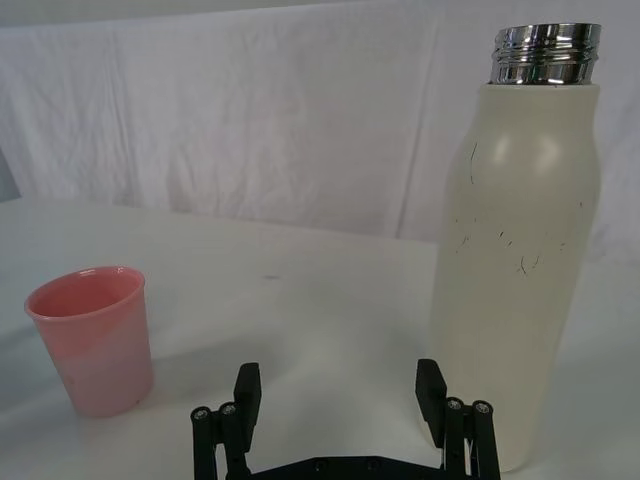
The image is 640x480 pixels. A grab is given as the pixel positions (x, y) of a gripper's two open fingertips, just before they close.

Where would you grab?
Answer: [[17, 352], [167, 307]]

